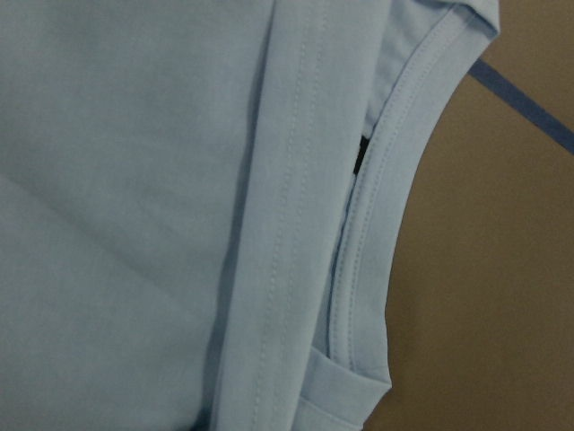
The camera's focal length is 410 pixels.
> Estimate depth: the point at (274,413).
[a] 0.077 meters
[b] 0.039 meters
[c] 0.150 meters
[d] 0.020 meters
c
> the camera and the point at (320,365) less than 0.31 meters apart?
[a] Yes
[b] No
a
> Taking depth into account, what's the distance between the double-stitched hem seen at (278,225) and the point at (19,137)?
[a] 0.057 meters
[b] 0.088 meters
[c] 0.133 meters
b
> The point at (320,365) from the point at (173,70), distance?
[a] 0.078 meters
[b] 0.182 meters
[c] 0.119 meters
c
